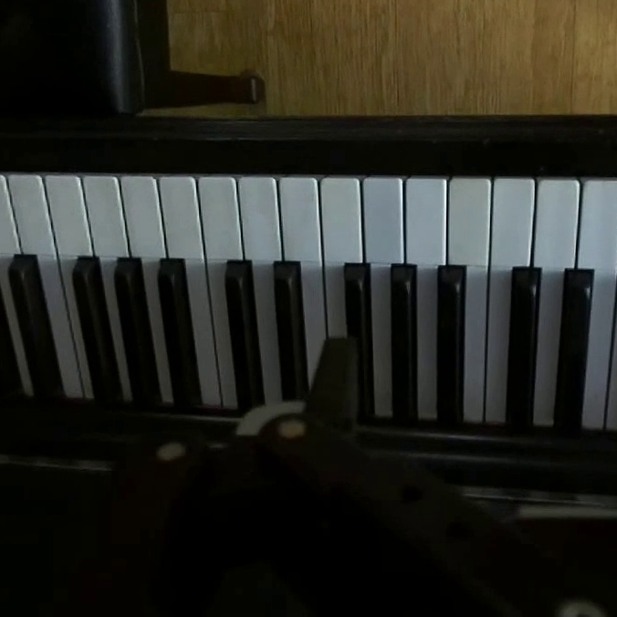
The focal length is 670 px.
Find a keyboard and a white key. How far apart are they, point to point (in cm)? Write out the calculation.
Keyboard: at (44, 276), depth ≈ 40.9 cm
White key: at (510, 241), depth ≈ 36.0 cm
Difference in the image plane ≈ 27.8 cm
Depth difference = 40.9 - 36.0 = 4.9 cm
Straight-line distance = √(difference in the image plane² + depth difference²) = √(27.8² + 4.9²) = 28.2 cm
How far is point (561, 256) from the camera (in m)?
0.359
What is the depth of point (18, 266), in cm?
40.4
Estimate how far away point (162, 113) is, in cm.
78.9
